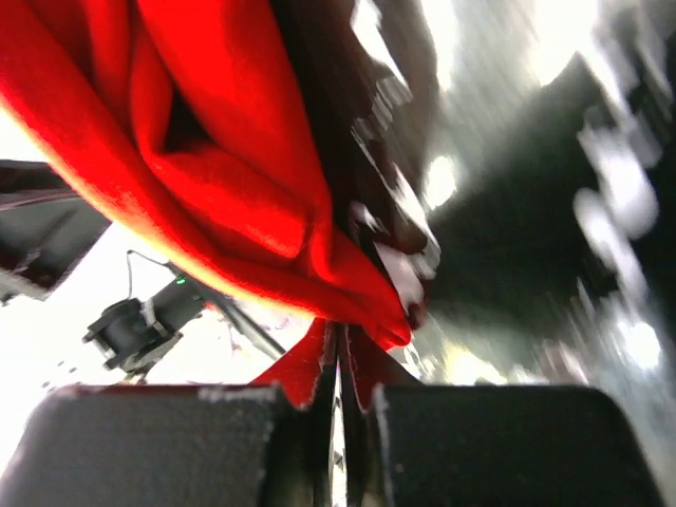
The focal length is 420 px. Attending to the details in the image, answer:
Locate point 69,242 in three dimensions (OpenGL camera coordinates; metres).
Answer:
(-0.170, 0.010, -0.255)

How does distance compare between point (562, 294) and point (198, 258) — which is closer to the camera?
point (562, 294)

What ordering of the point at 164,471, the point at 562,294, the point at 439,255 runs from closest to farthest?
the point at 164,471 < the point at 562,294 < the point at 439,255

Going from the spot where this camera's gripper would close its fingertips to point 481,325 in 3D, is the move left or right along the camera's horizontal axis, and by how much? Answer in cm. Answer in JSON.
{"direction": "right", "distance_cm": 3.6}

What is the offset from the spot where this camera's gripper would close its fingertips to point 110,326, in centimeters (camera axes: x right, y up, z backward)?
(-29.8, -7.0, -38.2)

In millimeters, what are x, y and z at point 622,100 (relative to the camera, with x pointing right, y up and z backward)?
(31, 18, -46)

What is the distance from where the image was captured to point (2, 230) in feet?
0.767

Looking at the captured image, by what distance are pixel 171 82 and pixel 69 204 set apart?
20.5cm

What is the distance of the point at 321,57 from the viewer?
77mm

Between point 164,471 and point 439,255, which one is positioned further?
point 439,255

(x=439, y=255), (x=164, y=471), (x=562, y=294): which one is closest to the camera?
(x=164, y=471)

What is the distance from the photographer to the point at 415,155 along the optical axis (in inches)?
3.02

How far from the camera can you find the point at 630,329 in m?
0.067

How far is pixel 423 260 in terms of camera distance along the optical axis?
0.100m

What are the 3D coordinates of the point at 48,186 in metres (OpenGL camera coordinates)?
(-0.200, 0.049, -0.278)

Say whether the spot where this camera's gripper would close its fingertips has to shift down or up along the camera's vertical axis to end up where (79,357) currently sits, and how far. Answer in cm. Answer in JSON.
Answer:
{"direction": "down", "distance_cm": 10.6}

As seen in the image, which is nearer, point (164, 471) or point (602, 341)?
point (164, 471)

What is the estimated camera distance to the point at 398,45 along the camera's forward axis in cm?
6.3

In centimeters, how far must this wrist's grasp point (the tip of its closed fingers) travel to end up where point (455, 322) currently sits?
5.1

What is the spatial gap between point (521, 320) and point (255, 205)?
63 mm

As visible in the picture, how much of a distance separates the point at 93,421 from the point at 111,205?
0.065 metres

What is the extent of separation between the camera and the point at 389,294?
0.385ft

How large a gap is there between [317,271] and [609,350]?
6.5 centimetres

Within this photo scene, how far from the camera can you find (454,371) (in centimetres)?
13.1

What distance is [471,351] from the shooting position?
0.373 feet

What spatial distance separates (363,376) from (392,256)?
3.8 cm
